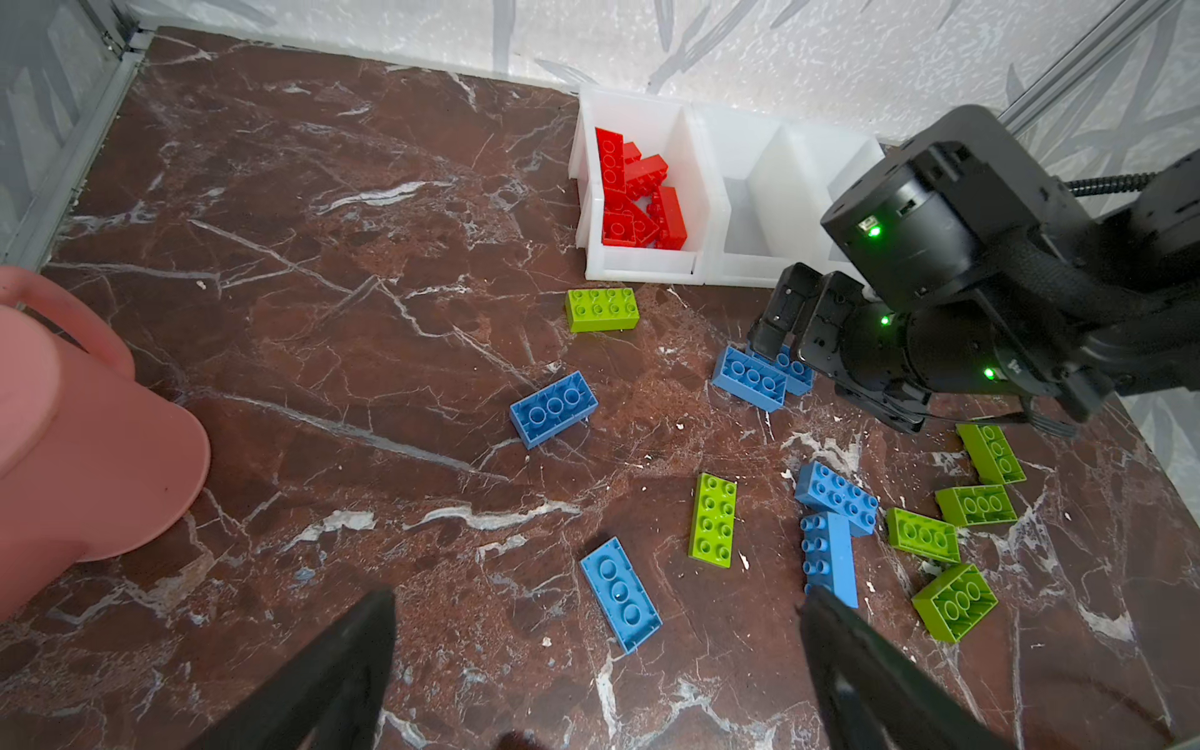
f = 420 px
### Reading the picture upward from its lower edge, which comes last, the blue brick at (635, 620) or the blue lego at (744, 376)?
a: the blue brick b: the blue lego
b

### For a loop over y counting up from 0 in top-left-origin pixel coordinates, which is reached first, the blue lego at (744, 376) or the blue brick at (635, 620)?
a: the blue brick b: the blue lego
b

